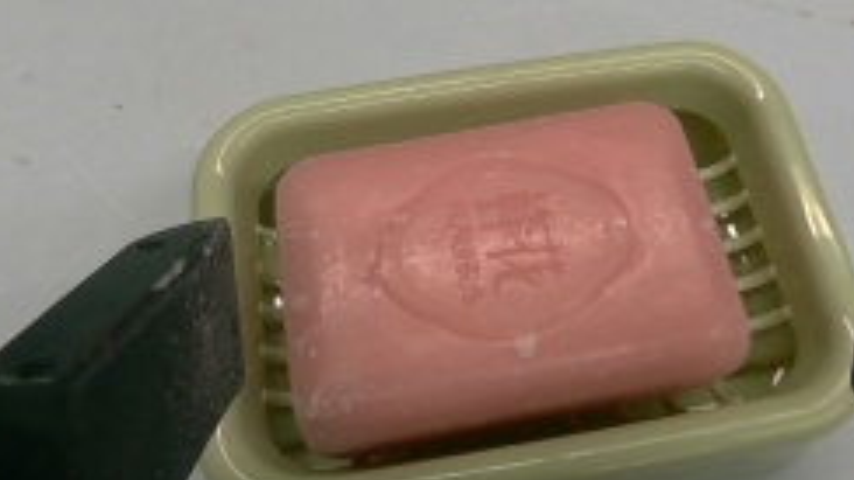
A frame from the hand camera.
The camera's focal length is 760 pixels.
In reality, the pink soap is 0.05 meters wide.
The longest side of the pink soap is approximately 0.07 meters.
Along the camera's viewing axis, the pink soap is 0.13 meters out.
Measured in 3D, the distance from the pink soap seen at [502, 271] to the soap dish seen at [796, 232] is 0.06 meters.
